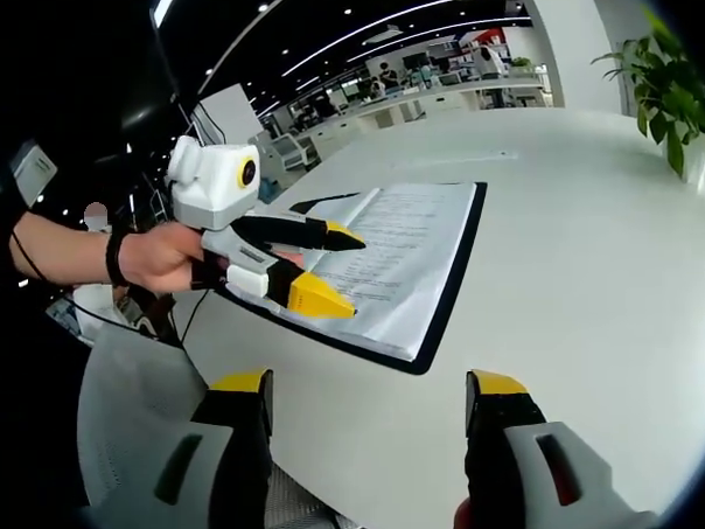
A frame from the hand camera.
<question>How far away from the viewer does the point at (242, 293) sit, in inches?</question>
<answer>15.6 in, roughly.</answer>
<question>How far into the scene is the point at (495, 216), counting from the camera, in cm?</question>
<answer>The point at (495, 216) sits about 27.7 cm away.</answer>
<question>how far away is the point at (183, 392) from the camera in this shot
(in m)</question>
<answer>It's 0.284 m away.</answer>
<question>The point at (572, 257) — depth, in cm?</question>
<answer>That's 17.8 cm.</answer>
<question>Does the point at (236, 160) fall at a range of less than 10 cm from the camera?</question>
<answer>no</answer>
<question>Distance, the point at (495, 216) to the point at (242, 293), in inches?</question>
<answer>It's about 16.2 in.</answer>
